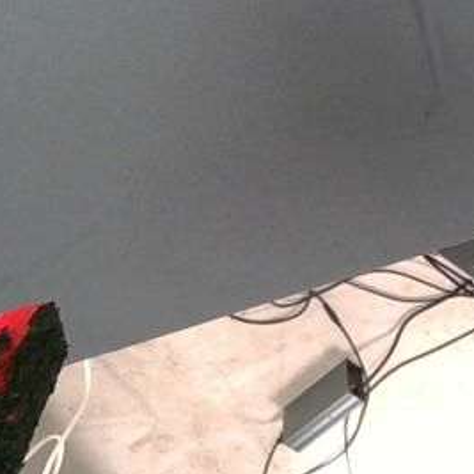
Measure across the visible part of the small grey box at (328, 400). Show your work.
Physical size ≈ 23.6 cm
Edges: (282, 437), (363, 373)
Size in the image = sqrt((363 - 282)^2 + (437 - 373)^2) = 103 px
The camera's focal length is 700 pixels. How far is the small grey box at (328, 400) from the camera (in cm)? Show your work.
Depth = focal length * physical size / size in the image = 700 * 23.6 / 103 = 160.4 cm
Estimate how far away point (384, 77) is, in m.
0.274
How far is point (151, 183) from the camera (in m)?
0.291
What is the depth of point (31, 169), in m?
0.284
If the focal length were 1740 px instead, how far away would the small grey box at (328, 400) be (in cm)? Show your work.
Depth = focal length * physical size / size in the image = 1740 * 23.6 / 103 = 398.7 cm
